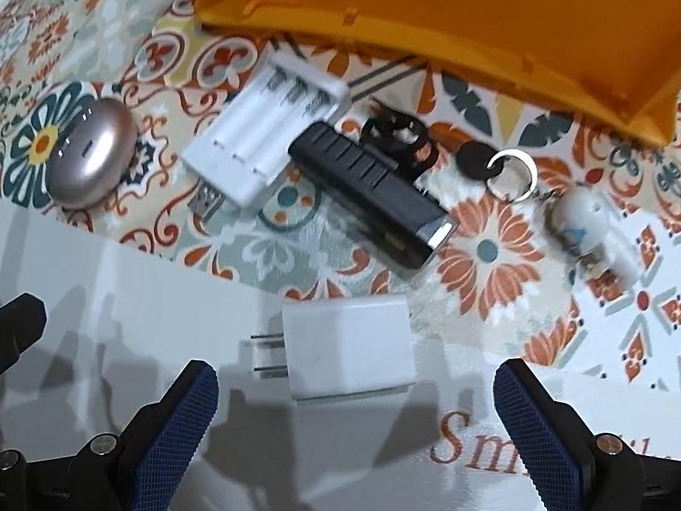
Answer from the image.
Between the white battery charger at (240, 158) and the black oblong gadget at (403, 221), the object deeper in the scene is the white battery charger.
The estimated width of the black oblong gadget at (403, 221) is 2.5 cm.
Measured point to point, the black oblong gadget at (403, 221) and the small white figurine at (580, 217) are 7.7 cm apart.
